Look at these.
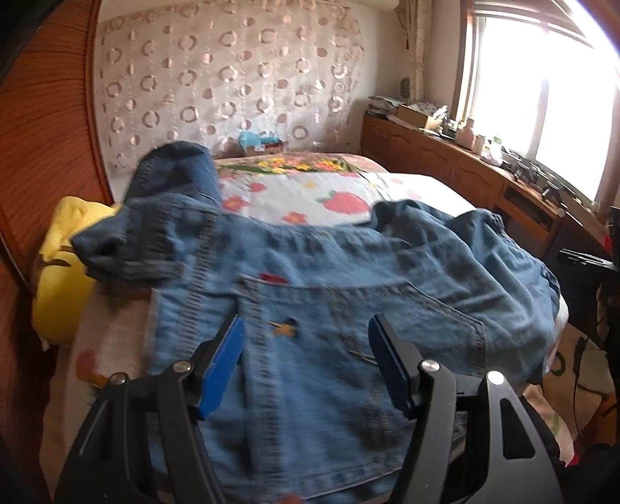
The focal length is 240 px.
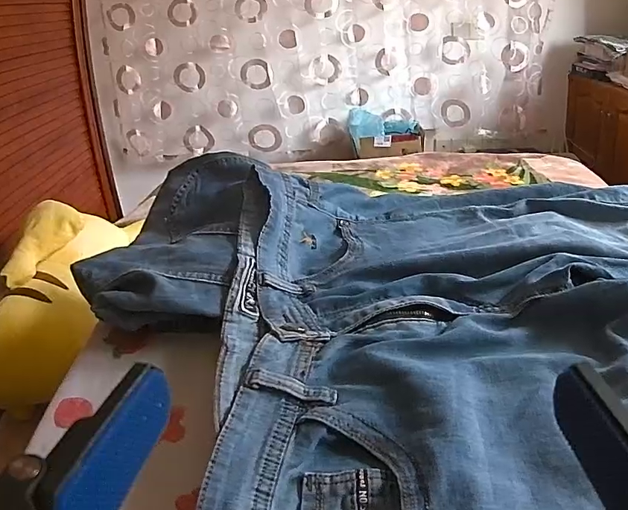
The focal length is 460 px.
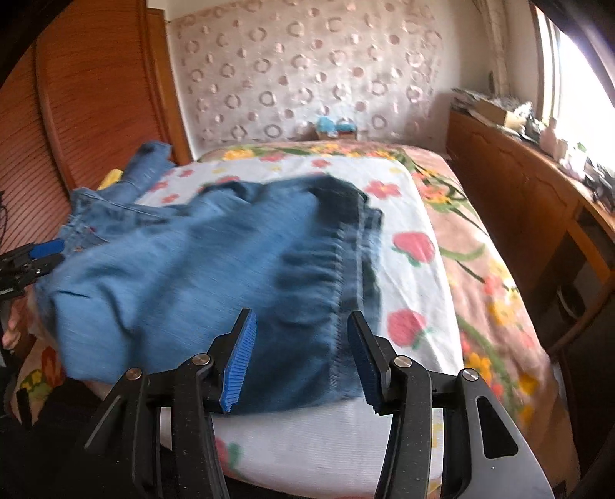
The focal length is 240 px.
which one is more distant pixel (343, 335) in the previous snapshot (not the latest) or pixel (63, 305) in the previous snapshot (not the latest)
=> pixel (63, 305) in the previous snapshot (not the latest)
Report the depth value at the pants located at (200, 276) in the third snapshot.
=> 18 cm
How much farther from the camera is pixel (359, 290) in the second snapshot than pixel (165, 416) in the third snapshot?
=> 28 cm
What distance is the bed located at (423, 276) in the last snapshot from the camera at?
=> 20 cm
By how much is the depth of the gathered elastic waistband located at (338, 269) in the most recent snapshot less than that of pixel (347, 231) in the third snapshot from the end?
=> 6 cm
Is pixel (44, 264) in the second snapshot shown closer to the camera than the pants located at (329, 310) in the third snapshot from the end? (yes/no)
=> no
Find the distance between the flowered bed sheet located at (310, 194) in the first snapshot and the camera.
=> 39 cm
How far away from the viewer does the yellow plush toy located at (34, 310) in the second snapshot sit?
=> 54 cm
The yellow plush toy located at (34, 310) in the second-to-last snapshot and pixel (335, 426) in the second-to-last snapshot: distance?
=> 49 cm
